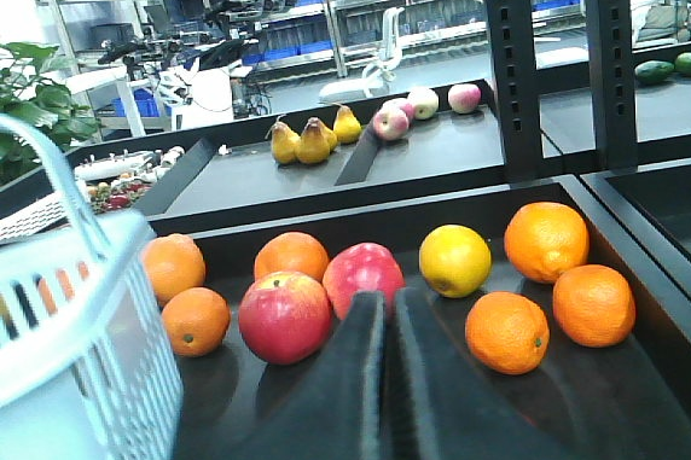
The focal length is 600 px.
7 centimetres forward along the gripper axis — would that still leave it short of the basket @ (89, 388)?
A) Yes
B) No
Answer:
A
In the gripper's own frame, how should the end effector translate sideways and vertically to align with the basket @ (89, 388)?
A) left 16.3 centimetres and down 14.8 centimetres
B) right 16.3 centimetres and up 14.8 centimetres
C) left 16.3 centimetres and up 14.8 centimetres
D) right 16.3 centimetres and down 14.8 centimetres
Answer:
A
